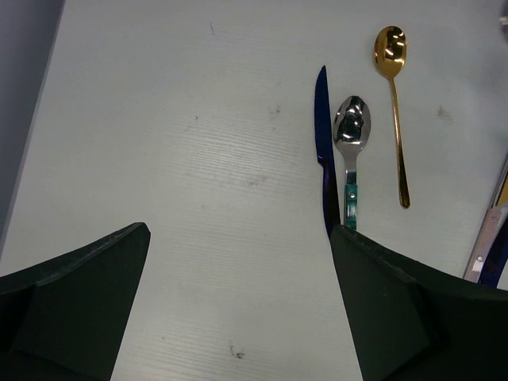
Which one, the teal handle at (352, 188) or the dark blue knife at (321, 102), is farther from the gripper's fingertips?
dark blue knife
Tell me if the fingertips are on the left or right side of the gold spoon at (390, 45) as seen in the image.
left
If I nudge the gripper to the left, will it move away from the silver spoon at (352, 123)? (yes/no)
Yes.
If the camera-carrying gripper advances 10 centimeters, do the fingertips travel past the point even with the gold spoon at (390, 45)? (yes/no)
No.
